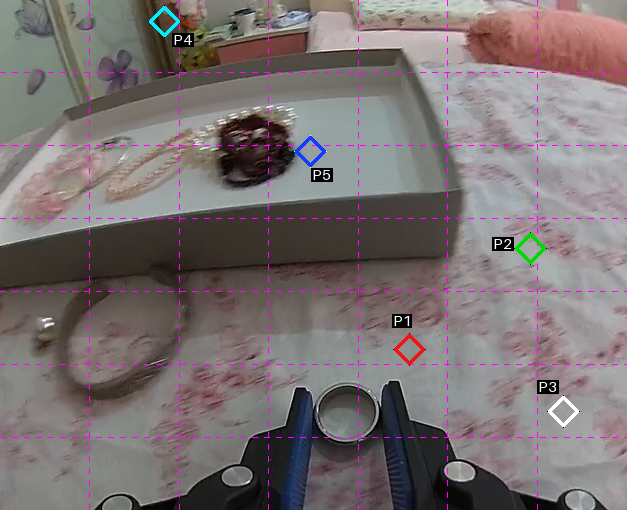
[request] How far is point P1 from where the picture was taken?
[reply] 0.136 metres or so.
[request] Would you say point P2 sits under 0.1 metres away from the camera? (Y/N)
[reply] N.
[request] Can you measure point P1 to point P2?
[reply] Around 0.080 metres, point to point.
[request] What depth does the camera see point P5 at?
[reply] It's 0.240 metres away.
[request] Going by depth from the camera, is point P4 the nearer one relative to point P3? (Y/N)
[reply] N.
